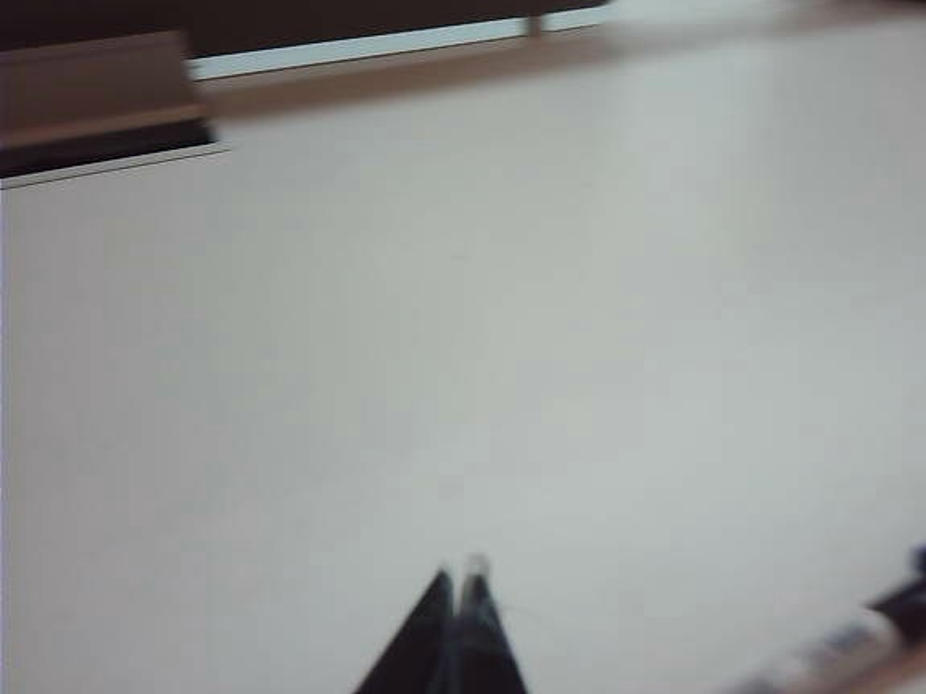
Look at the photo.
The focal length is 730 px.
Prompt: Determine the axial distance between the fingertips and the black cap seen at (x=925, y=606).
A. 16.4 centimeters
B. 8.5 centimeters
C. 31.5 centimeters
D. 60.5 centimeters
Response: B

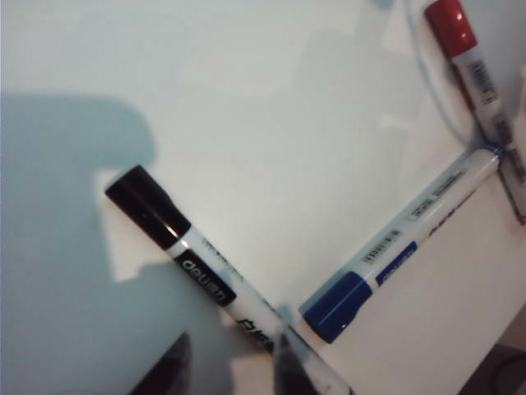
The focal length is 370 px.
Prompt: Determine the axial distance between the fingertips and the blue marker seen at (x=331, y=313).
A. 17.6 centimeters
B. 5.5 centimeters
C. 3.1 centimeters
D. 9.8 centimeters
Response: B

